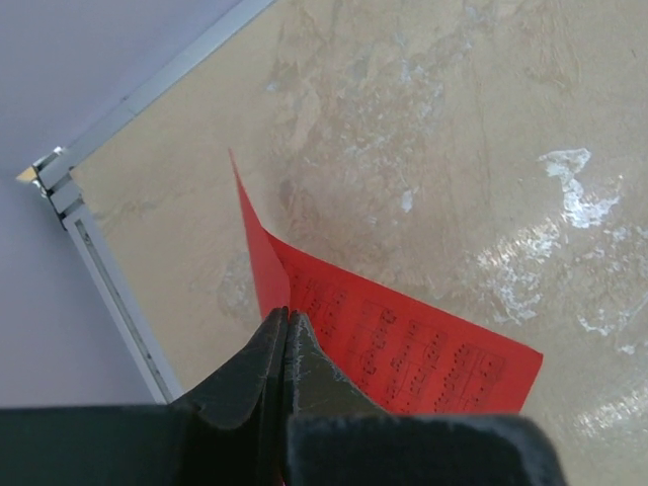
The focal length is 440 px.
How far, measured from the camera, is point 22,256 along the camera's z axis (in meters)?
0.383

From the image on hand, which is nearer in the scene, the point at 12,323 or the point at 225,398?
the point at 225,398

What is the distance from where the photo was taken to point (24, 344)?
336mm

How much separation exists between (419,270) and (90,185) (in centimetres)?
31.2

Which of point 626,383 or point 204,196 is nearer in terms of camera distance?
point 626,383

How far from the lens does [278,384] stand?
0.282 ft

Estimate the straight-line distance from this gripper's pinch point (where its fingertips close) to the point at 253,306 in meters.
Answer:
0.220

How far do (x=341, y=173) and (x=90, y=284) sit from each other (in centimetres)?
27.6

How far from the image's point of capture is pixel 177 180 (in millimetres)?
384

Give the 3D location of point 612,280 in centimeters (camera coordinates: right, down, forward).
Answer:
(19.7, 2.6, 29.9)

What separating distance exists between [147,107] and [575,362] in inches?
16.02

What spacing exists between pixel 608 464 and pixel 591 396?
46 mm

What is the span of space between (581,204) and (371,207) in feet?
0.484

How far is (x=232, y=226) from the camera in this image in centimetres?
36.9

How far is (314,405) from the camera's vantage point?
0.239 ft

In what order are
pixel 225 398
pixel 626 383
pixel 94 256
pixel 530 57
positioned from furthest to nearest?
pixel 94 256, pixel 530 57, pixel 626 383, pixel 225 398

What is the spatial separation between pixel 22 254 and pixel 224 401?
403 mm

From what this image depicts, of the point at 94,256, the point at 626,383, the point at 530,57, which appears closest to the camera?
the point at 626,383

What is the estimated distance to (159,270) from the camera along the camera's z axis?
1.259 feet

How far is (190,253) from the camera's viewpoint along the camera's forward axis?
0.377m

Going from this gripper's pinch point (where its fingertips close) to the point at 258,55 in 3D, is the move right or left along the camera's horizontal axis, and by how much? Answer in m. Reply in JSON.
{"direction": "left", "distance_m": 0.044}

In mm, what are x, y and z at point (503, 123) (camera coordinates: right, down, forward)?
(131, -88, 321)

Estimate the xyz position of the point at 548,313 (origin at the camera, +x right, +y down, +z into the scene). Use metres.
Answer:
(0.158, 0.050, 0.308)

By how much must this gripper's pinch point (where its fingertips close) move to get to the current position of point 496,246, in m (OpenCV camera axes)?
(0.137, -0.023, 0.170)

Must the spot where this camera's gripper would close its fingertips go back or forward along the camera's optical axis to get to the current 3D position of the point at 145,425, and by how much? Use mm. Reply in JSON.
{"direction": "back", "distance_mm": 116}

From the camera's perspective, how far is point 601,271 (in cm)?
30.1

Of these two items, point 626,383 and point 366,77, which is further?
point 366,77
